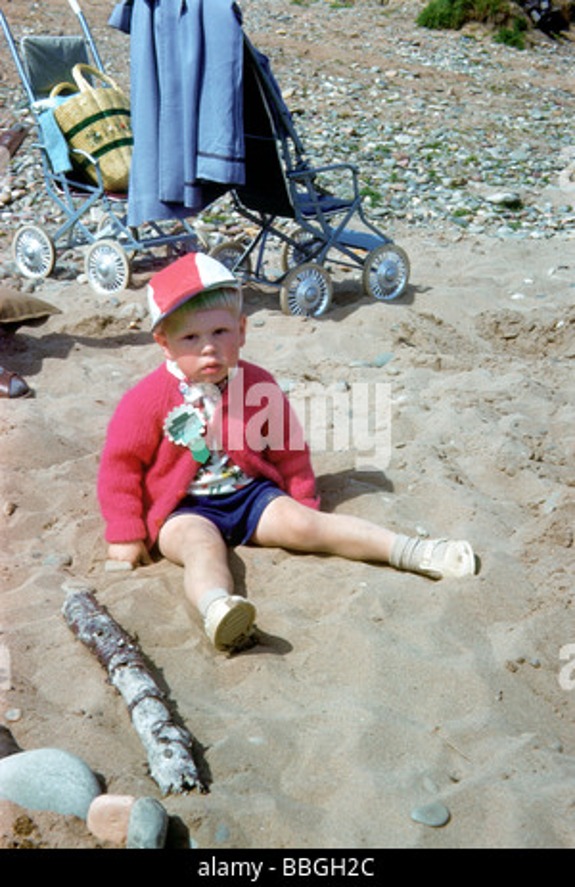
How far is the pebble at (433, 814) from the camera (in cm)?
210.9
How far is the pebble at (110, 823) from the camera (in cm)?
199.7
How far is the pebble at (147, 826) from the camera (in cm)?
196.0
